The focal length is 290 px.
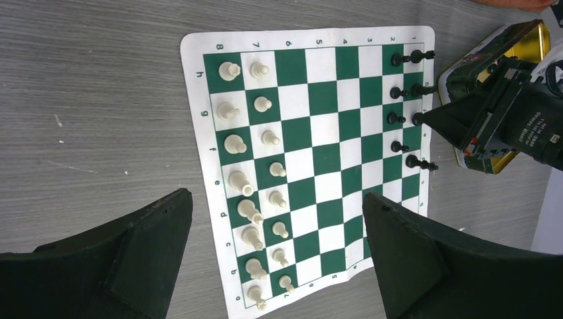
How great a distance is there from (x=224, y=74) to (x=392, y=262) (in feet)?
0.758

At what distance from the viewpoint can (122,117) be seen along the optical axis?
255 mm

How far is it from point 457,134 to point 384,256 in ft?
0.896

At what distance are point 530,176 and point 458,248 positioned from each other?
0.687 meters

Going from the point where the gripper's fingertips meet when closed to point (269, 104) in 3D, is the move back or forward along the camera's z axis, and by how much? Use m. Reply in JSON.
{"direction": "forward", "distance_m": 0.139}

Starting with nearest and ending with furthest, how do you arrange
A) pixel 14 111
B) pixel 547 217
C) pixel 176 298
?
pixel 14 111 < pixel 176 298 < pixel 547 217

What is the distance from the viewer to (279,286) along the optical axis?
367 mm

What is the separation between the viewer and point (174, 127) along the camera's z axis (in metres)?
0.275

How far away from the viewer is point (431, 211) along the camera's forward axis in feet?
1.535

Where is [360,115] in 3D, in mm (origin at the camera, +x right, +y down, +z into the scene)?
(100, -57, 364)

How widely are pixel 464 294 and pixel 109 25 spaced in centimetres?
29.0

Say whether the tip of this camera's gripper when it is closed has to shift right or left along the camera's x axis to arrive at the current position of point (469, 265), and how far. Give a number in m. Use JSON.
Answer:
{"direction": "right", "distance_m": 0.045}

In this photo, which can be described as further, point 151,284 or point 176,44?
point 176,44

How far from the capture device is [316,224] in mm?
371

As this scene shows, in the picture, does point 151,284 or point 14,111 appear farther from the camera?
point 14,111

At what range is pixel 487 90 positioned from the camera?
29.5 centimetres

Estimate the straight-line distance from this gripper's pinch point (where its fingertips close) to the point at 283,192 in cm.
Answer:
19.1

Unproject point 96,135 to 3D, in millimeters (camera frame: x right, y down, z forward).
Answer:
(-162, -23, 249)

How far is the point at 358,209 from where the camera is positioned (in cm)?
39.7

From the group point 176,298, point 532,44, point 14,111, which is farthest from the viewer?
point 532,44

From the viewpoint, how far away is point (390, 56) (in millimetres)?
364

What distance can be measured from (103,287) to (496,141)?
13.66 inches

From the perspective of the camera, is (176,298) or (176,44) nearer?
(176,44)

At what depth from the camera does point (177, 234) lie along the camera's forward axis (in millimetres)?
127

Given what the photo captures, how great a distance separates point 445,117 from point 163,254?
34.6 centimetres

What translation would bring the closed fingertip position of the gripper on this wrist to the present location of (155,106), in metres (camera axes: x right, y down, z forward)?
(-0.114, -0.068, 0.114)

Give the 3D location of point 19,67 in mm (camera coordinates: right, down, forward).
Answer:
(-201, -72, 218)
